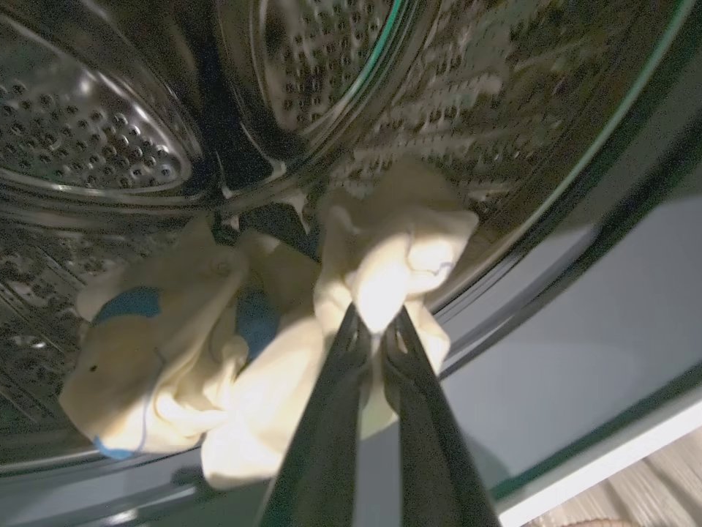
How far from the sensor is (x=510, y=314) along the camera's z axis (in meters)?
0.14

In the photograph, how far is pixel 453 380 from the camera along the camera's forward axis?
6.13 inches

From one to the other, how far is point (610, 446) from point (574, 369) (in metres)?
0.03

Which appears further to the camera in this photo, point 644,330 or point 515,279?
point 515,279

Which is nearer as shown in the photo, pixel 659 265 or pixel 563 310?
pixel 659 265

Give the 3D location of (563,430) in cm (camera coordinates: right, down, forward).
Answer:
(7.6, 6.0, 12.2)

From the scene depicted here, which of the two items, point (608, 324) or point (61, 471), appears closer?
point (608, 324)

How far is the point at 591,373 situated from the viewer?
0.382ft

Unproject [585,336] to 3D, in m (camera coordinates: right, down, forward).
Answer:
(0.081, 0.026, 0.118)

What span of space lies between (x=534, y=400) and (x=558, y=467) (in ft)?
0.08

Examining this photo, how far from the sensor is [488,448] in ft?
0.45

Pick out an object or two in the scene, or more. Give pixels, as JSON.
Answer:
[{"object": "grey rubber ring", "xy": [644, 256]}, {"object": "clothes", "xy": [204, 367]}, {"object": "steel drum", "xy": [58, 132]}]

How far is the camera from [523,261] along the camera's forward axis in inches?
5.36

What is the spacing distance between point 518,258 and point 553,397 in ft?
0.17

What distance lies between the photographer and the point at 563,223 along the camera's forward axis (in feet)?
0.40

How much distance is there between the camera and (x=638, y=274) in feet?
0.33

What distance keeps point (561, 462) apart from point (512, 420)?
0.069 feet

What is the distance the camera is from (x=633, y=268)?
10.2 centimetres
